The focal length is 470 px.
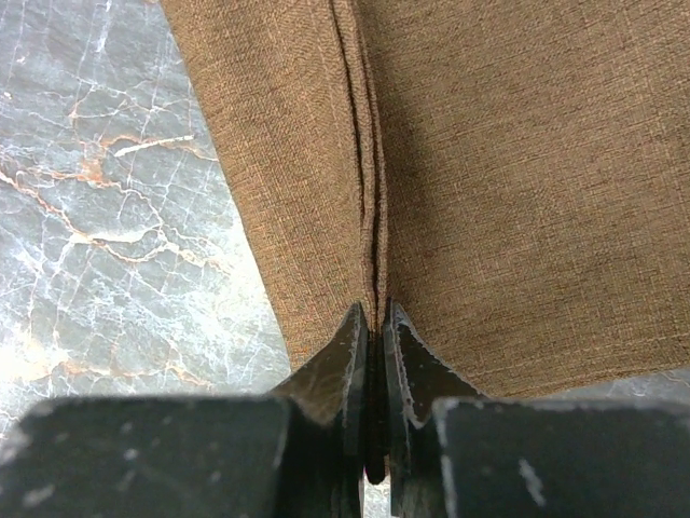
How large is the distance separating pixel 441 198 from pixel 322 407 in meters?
0.098

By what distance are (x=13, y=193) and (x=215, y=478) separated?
218mm

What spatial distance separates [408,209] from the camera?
0.154 metres

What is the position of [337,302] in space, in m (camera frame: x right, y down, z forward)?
(-0.002, 0.015, 0.157)

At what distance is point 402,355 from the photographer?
98 millimetres

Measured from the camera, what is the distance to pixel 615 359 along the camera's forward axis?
146 mm

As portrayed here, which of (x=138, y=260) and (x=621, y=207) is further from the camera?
(x=138, y=260)

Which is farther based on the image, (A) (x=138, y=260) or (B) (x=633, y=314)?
(A) (x=138, y=260)

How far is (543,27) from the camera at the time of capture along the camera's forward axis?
0.146m

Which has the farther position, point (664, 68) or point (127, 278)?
point (127, 278)

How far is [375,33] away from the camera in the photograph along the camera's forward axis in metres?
0.156

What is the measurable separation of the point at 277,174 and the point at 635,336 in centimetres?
12.9

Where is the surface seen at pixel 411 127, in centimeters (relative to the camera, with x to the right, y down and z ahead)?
(2.2, -4.4, 15.4)

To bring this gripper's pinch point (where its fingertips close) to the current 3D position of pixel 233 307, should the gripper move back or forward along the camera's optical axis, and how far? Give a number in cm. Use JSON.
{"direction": "forward", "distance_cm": 3.5}

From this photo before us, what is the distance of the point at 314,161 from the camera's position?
0.156 metres

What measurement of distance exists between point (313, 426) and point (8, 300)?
21.7 centimetres

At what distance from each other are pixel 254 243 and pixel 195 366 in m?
0.060

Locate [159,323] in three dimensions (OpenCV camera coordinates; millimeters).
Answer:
(-74, 26, 192)

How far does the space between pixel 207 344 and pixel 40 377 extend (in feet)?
0.256

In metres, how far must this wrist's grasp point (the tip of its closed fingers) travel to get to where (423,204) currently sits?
0.039

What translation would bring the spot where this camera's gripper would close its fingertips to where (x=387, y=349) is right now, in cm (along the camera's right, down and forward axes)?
(-0.1, 0.3, -4.6)

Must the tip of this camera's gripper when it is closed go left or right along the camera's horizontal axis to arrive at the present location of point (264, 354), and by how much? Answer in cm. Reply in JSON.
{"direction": "left", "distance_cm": 4.1}

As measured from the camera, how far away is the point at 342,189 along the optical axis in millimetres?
151

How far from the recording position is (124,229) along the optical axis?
193mm

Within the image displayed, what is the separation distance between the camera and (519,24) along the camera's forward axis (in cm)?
14.8
